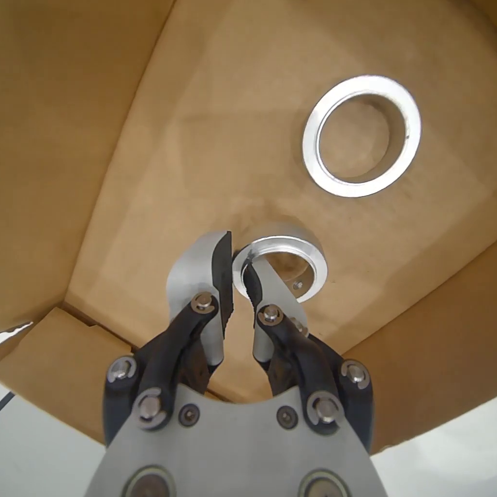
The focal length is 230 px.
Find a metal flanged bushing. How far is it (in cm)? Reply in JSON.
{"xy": [388, 96], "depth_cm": 9.0}
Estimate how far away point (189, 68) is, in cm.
10.8
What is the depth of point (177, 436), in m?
0.054
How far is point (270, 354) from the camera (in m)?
0.085
